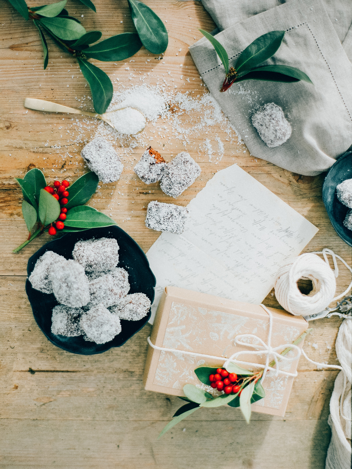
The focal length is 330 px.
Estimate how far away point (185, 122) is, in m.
0.464
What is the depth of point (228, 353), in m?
0.440
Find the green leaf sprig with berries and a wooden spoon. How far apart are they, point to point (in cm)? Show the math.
Green leaf sprig with berries: pixel (228, 385), depth ≈ 42.7 cm
Wooden spoon: pixel (71, 110), depth ≈ 44.6 cm
Offset across the image ≈ 41.6 cm
Depth offset = 44.6 - 42.7 = 1.9 cm
Distance = sqrt(offset across the image^2 + depth offset^2) = sqrt(41.6^2 + 1.9^2) = 41.6 cm
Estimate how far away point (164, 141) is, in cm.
46.6
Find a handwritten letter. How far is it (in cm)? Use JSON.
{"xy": [231, 240], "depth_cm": 48.7}
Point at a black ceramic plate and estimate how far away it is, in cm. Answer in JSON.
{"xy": [125, 261], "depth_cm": 44.7}
